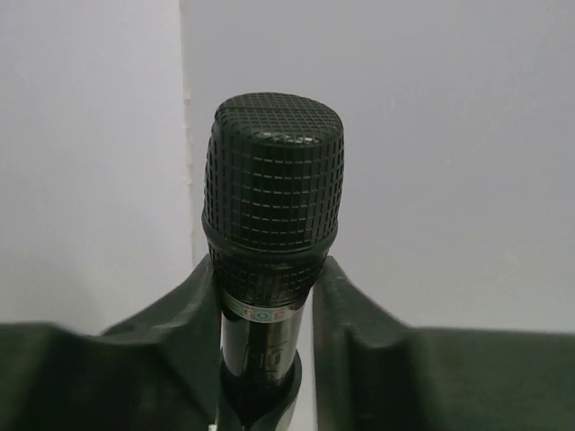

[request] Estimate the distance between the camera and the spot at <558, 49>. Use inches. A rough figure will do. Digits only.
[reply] 8
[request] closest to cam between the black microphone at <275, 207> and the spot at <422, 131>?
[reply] black microphone at <275, 207>
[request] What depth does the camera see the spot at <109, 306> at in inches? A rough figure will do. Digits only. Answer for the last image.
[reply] 10
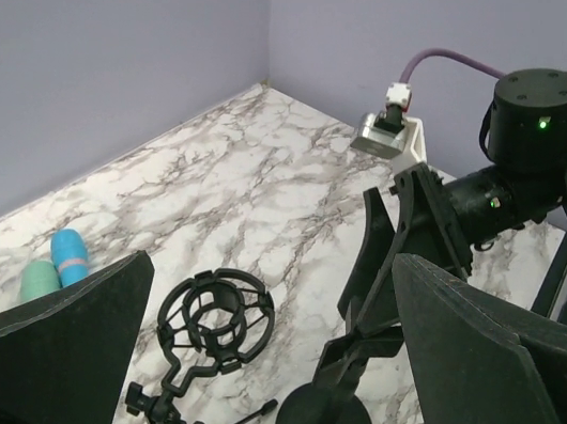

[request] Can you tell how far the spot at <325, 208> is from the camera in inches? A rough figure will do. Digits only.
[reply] 28
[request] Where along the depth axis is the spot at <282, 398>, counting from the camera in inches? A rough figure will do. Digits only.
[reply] 19
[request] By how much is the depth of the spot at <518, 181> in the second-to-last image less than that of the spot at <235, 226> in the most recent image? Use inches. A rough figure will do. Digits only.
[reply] 17
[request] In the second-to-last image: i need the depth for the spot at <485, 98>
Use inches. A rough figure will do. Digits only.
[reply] 9
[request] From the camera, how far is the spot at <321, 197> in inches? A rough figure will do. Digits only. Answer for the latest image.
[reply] 29
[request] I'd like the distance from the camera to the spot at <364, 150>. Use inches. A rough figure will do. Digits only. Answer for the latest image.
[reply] 14
